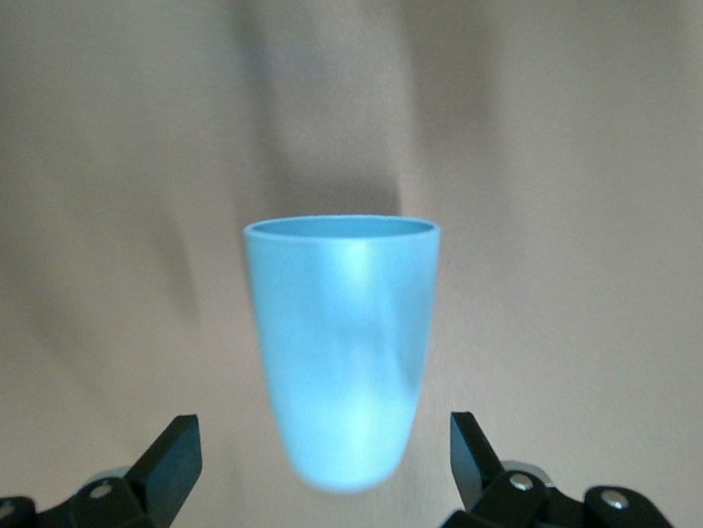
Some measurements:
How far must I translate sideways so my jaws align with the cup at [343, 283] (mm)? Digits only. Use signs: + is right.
7
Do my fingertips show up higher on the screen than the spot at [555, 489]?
yes
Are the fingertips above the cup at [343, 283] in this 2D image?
no
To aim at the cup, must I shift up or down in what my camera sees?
up
